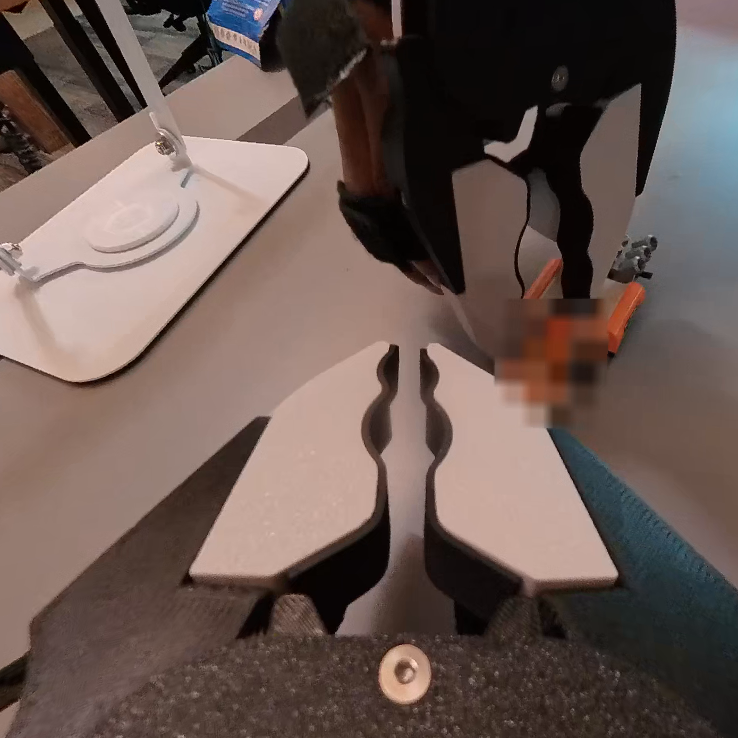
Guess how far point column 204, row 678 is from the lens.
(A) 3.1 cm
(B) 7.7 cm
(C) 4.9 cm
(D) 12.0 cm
(C) 4.9 cm
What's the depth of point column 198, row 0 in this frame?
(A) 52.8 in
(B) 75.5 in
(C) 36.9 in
(B) 75.5 in
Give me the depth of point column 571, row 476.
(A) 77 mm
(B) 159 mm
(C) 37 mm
(A) 77 mm
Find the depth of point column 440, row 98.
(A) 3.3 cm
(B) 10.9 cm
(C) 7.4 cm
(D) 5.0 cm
(B) 10.9 cm
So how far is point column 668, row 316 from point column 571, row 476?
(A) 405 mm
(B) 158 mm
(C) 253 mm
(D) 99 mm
(B) 158 mm
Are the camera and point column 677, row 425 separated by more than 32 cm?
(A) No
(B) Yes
(A) No
